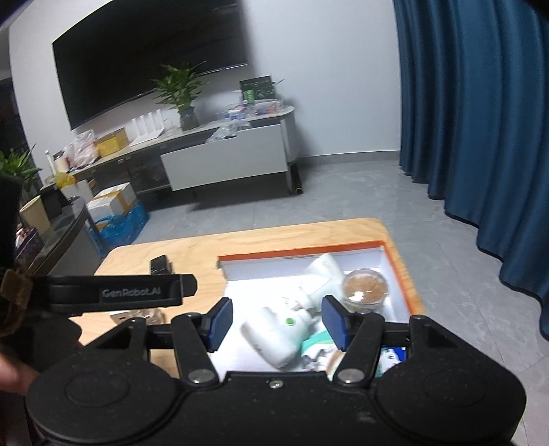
**Question:** Tell me the distance between the jar seen at [366, 286] and the spot at [285, 243]. Reply in plain English.
**Answer:** approx 20.6 centimetres

**Question:** Can you tell me whether the white dispenser seen at [277, 338] or the box seen at [302, 253] is closer to the camera? Reply in plain English.
**Answer:** The white dispenser is the nearer one.

**Question:** From this vantage point, how far off is the black block seen at [159, 265]? Reply in plain English.
**Answer:** I'd say 39.9 centimetres.

**Question:** I want to know how far the jar seen at [366, 286] is from the camera. Reply in plain English.
**Answer:** Its depth is about 23.6 centimetres.

**Question:** Which is the closer of the two, the spot at [284, 207] or the spot at [456, 262]? Reply in plain English.
**Answer:** The nearer one is the spot at [456, 262].

**Question:** What distance separates the spot at [402, 49] from the camera? Reply in plain English.
**Answer:** It's roughly 98.2 centimetres from the lens.

**Question:** The spot at [140, 252] is how far from the camera? Reply in plain English.
**Answer:** Roughly 47.4 centimetres.

